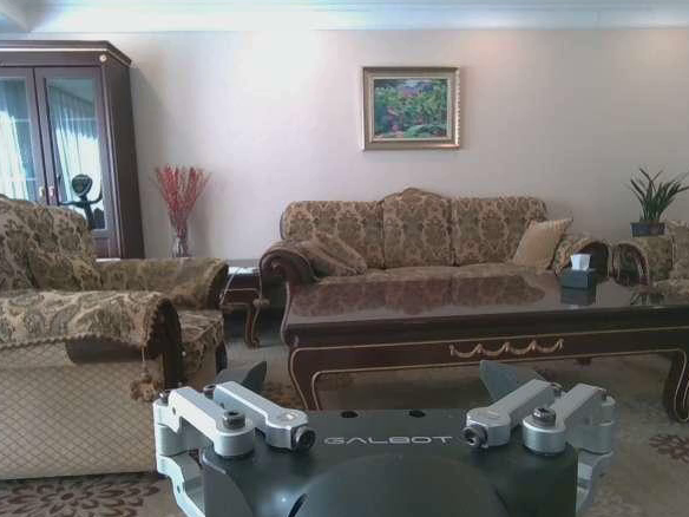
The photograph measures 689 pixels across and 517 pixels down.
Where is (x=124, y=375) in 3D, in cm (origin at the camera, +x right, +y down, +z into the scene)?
(-71.9, 38.5, 151.5)

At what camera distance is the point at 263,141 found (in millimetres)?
3746

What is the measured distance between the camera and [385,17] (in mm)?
3693

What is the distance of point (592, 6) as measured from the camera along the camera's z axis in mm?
3778

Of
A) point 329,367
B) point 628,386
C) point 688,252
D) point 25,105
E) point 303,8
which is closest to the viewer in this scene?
point 329,367

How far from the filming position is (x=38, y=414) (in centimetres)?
152.5

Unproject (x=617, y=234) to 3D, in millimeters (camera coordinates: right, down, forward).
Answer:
(2322, -205, 3901)

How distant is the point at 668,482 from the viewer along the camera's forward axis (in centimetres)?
150.5

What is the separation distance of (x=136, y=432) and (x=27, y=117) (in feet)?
9.058

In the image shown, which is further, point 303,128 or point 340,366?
point 303,128

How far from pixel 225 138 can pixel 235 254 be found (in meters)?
0.929

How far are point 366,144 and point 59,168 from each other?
2272 millimetres

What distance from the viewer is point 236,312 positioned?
3567 millimetres

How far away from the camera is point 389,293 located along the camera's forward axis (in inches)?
87.17

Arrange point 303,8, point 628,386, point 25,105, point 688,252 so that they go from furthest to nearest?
point 303,8
point 25,105
point 688,252
point 628,386

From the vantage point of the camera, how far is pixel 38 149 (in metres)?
3.250

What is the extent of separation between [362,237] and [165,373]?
7.071 ft

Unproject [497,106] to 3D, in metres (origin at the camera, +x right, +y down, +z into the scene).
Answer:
(1.264, -1.252, 3.825)

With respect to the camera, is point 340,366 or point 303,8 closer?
point 340,366

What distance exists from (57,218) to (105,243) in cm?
130.3

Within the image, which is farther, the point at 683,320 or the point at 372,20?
the point at 372,20

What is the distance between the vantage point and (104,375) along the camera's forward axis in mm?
1511

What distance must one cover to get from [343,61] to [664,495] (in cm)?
340.3
